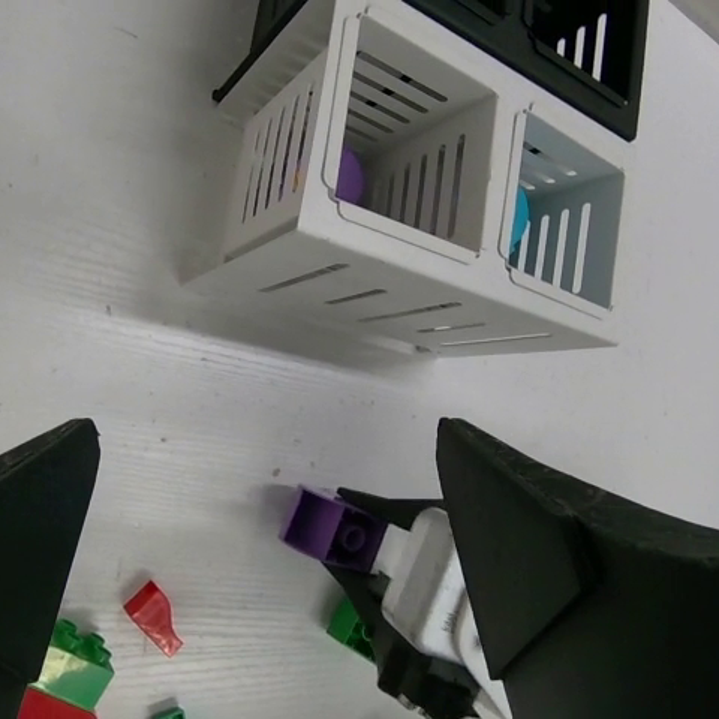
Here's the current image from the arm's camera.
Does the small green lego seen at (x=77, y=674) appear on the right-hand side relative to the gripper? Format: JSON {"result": false}
